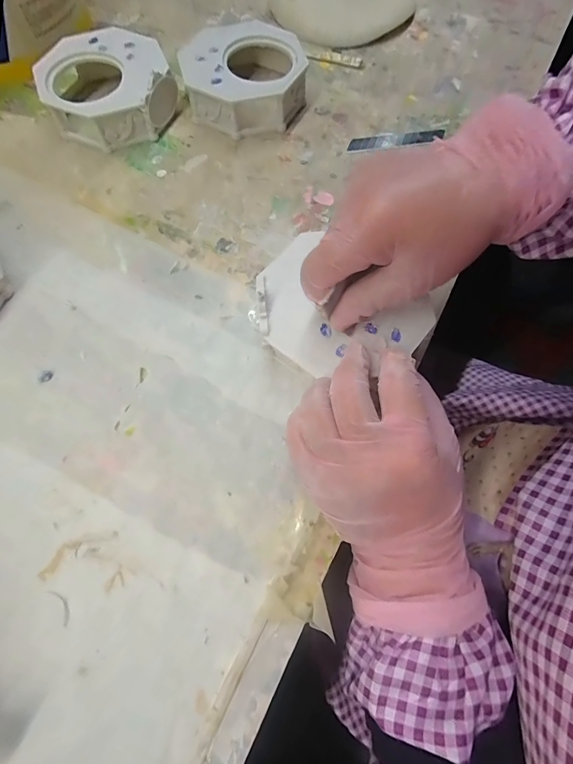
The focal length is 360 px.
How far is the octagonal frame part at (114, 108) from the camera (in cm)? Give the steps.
Edges: (35, 87), (178, 87)
Actual size ≈ 13.7 cm
Size in the image = 178 − 35 = 143 px
Distance = focal length × actual size / size in the image = 360 × 13.7 / 143 = 34.5 cm
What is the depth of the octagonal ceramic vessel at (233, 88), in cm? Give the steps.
Edges: (178, 65), (308, 65)
Actual size ≈ 12.8 cm
Size in the image = 308 − 178 = 130 px
Distance = focal length × actual size / size in the image = 360 × 12.8 / 130 = 35.4 cm
